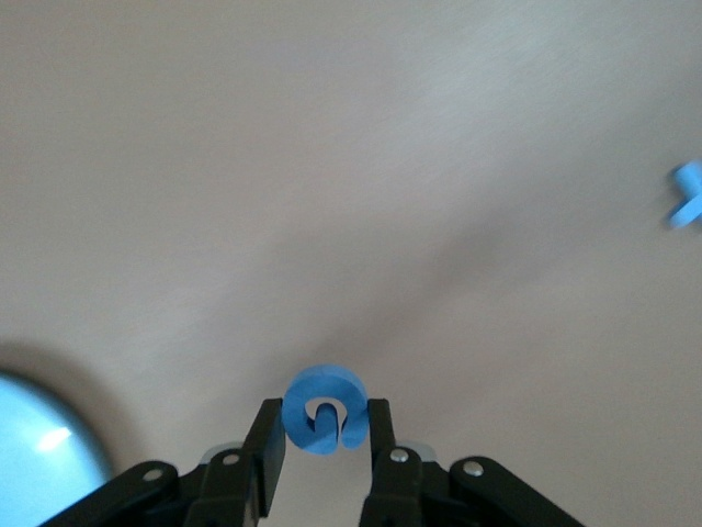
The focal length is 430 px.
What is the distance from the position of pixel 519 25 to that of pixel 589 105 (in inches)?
2.16

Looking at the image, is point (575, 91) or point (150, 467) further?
point (575, 91)

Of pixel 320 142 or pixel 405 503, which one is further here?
pixel 320 142

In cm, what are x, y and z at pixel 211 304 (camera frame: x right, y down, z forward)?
(-8.8, 2.4, 26.1)

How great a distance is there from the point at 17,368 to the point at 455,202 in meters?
0.307

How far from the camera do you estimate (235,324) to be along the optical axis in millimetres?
262

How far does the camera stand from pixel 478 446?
25.9 cm

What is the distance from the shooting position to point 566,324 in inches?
9.45

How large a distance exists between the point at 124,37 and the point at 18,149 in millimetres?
97

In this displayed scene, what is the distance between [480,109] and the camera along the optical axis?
0.735 feet

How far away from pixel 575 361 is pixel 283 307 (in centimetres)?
17.3

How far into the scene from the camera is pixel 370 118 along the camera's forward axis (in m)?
0.231

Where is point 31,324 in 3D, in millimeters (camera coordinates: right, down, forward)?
(-213, 39, 278)

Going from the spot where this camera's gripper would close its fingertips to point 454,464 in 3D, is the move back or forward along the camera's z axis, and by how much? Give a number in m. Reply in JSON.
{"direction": "back", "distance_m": 0.053}

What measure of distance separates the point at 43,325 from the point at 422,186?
10.24 inches

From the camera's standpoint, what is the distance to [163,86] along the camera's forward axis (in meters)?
0.240

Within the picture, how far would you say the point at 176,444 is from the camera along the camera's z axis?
0.927 ft

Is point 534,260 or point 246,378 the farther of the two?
point 246,378

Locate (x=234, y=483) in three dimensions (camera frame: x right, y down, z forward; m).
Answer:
(-0.029, 0.054, 0.104)

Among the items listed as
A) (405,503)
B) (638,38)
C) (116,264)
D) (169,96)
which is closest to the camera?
(405,503)

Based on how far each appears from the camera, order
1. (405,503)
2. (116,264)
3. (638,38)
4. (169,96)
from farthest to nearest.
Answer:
1. (116,264)
2. (169,96)
3. (638,38)
4. (405,503)

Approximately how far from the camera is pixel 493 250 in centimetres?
23.7

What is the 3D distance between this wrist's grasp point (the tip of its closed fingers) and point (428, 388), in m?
0.109

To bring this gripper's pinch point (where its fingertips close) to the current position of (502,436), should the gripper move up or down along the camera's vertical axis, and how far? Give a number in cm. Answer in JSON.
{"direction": "down", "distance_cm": 4.4}

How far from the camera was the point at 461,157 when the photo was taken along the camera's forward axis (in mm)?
230

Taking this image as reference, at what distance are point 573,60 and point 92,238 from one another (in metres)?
0.292

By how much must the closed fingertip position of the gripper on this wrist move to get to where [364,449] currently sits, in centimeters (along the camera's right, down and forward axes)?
(1.8, 5.7, 10.4)
